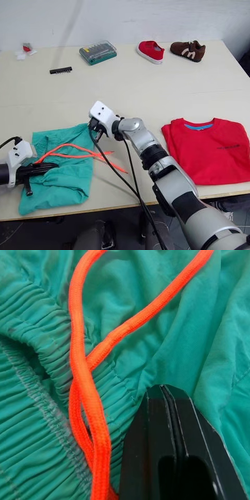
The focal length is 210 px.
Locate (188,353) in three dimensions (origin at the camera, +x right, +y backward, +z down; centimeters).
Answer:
(3.1, -9.6, -1.0)

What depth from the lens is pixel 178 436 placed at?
0.199 ft

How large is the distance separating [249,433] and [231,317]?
0.184ft

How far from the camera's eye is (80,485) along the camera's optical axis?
0.07 meters

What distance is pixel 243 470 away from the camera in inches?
3.37

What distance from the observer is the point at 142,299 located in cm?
10.0

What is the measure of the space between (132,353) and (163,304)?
27mm

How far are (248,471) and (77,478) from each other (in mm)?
73

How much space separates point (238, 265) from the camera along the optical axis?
0.10 metres

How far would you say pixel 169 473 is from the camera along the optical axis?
0.186 feet

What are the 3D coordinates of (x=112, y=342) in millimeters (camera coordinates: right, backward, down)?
(-5, -85, -13)

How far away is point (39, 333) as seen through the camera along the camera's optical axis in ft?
0.25

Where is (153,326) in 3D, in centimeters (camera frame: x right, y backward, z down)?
(1.4, -10.0, -2.4)

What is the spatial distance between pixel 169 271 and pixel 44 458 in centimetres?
9.9

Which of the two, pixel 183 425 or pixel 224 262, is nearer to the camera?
pixel 183 425

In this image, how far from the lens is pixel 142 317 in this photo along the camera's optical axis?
0.298 ft

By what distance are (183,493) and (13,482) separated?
53 mm

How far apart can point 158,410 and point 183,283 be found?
64 mm

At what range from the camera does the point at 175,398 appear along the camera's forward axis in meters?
0.07

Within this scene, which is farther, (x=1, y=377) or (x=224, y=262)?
(x=224, y=262)

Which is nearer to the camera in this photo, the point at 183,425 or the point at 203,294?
the point at 183,425
